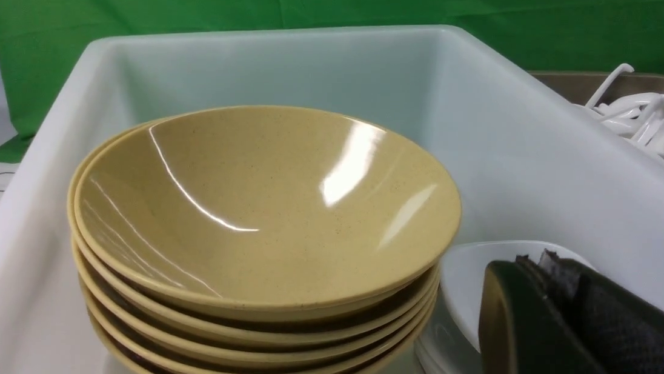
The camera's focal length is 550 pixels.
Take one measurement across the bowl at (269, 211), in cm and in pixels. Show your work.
Real span: about 20.4 cm
Edge pixels: (74, 213), (459, 213)
Span in pixels = 459 - 74 = 385 px
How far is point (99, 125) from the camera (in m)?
0.444
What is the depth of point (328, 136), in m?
0.414
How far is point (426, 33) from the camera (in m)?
0.580
